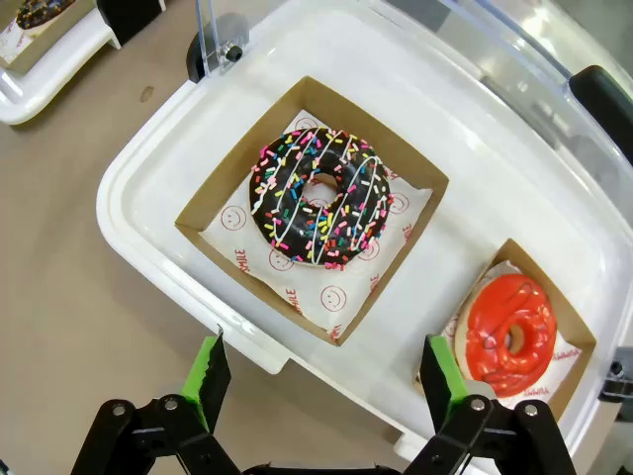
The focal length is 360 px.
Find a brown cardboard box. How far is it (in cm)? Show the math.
Position in the image: (309, 94)
Opposite edges: (252, 291), (380, 122)
Size in pixels = sqrt((380 - 252)^2 + (291 - 122)^2) = 212 px
Real size ≈ 14.6 cm
Depth = focal length * real size / size in pixels = 360 * 14.6 / 212 = 24.8 cm
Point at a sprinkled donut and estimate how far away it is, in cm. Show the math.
Position in the image: (315, 235)
Opposite edges: (250, 183), (387, 209)
Size in pixels = sqrt((387 - 250)^2 + (209 - 183)^2) = 139 px
Real size ≈ 8.9 cm
Depth = focal length * real size / size in pixels = 360 * 8.9 / 139 = 23.1 cm
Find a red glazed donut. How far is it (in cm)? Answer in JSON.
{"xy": [506, 327], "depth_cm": 22.6}
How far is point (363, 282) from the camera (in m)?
0.251
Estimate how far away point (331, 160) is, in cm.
22.3
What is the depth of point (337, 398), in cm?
24.2
